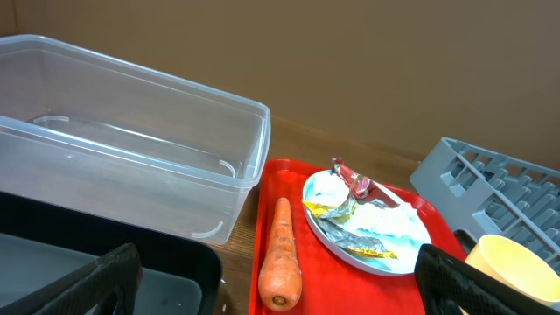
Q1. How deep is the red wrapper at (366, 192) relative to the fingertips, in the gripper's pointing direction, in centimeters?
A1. Approximately 25.5 centimeters.

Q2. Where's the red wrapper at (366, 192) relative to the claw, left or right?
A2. My answer: right.

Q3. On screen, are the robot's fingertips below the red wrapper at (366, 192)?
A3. Yes.

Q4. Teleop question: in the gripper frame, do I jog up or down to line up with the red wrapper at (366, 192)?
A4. It's down.

